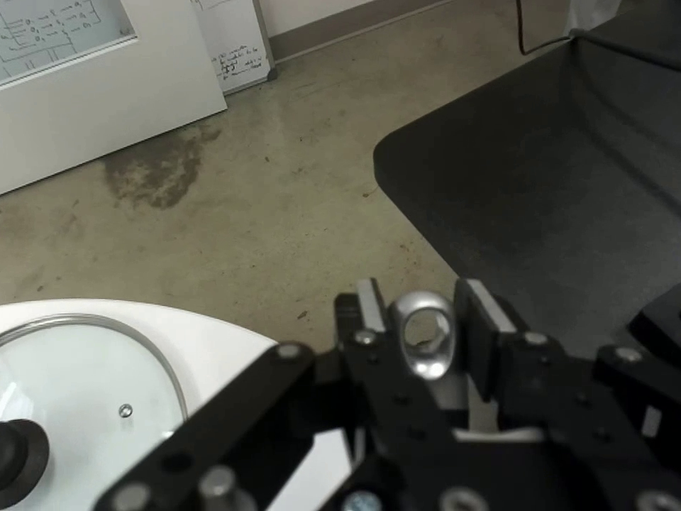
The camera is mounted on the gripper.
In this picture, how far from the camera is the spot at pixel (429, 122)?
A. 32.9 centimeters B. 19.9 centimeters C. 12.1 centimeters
A
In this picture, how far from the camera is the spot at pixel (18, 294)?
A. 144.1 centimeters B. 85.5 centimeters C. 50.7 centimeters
A
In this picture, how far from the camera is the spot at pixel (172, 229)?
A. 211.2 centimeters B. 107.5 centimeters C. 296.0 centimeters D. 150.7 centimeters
D
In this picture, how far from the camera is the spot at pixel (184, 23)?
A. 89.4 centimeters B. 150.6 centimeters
B
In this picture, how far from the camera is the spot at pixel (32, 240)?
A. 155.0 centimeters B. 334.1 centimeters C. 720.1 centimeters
A
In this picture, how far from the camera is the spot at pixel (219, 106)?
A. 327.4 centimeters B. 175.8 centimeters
B
